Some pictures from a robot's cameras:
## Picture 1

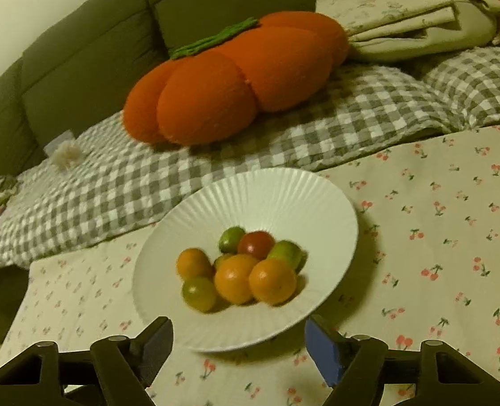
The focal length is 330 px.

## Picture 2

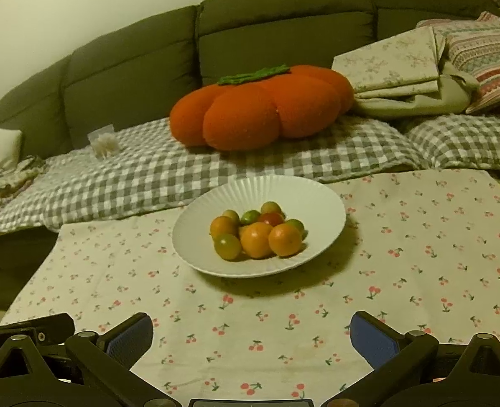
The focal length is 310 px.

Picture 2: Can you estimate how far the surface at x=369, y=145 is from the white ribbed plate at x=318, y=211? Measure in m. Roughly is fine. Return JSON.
{"estimate_m": 0.19}
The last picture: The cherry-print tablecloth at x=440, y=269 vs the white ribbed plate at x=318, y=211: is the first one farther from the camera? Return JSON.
{"estimate": false}
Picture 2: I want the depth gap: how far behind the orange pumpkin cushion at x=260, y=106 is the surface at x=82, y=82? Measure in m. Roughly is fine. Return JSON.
{"estimate_m": 0.57}
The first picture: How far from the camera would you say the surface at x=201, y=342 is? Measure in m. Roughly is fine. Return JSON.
{"estimate_m": 0.22}
